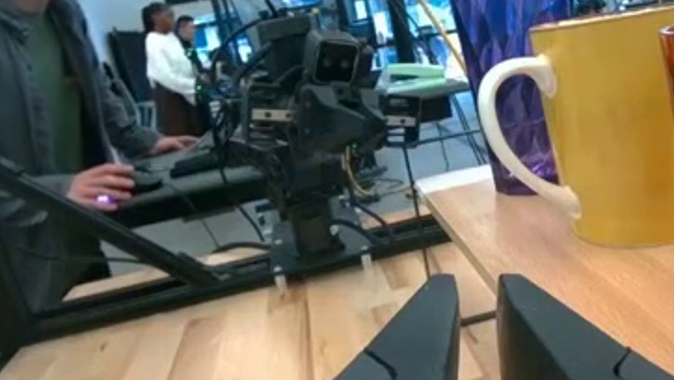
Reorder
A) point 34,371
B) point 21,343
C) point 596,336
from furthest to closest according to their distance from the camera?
1. point 21,343
2. point 34,371
3. point 596,336

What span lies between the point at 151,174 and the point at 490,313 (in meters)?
0.881

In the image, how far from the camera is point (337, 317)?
64.6 cm

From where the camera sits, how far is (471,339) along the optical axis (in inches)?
21.08

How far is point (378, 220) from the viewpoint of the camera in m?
0.869

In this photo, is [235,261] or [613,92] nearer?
[613,92]

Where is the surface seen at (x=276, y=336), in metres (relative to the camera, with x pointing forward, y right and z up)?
(0.637, -0.060, -0.152)

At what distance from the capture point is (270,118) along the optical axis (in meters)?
0.595

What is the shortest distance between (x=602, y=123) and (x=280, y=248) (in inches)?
22.77

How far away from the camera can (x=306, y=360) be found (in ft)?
1.883

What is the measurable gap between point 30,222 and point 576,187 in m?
0.696

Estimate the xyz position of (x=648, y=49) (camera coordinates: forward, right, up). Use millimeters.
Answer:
(250, 139, 63)

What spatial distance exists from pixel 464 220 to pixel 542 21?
0.139m

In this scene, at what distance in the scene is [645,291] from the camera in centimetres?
25.2

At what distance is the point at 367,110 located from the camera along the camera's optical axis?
576mm

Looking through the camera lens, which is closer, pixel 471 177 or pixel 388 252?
pixel 471 177

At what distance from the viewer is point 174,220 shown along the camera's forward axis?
1219 mm

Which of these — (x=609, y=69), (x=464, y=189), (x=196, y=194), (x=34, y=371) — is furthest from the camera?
(x=196, y=194)

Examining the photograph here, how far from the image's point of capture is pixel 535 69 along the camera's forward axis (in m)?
0.288

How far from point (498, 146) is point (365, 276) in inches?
17.63

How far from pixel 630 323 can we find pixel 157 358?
52.9 centimetres

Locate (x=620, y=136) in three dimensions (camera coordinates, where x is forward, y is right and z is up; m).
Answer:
(0.266, 0.133, 0.025)
